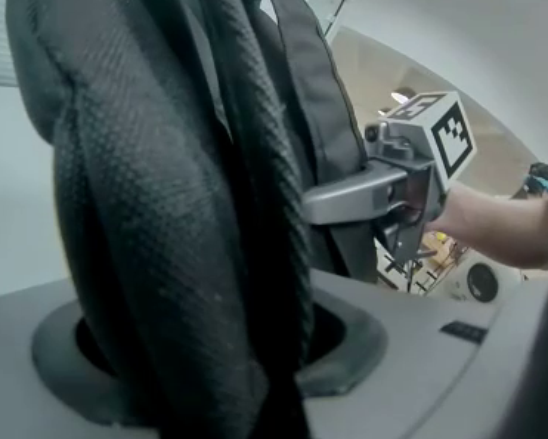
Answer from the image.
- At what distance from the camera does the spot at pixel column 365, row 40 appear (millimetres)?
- about 2130 mm
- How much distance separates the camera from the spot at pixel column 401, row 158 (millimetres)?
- about 209 mm
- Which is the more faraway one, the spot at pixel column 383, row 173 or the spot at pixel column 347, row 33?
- the spot at pixel column 347, row 33
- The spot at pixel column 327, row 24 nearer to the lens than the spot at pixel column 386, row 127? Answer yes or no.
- no
